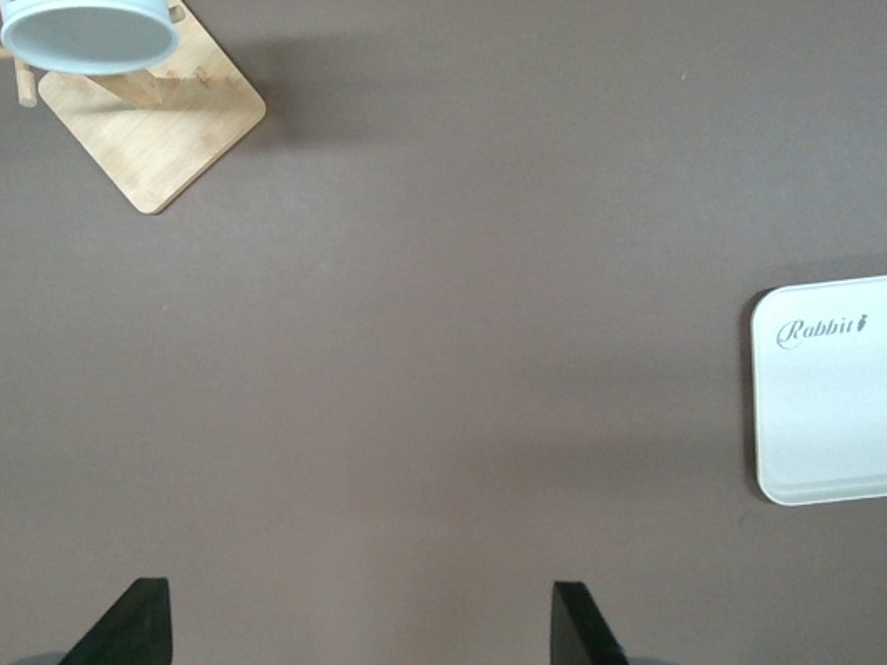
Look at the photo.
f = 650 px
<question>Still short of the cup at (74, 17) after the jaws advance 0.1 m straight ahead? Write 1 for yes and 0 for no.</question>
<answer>1</answer>
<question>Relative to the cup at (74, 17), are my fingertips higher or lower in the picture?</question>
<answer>Lower.</answer>
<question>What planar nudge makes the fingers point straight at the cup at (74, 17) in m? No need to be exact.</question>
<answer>0.16 m to the left and 0.23 m up.</answer>
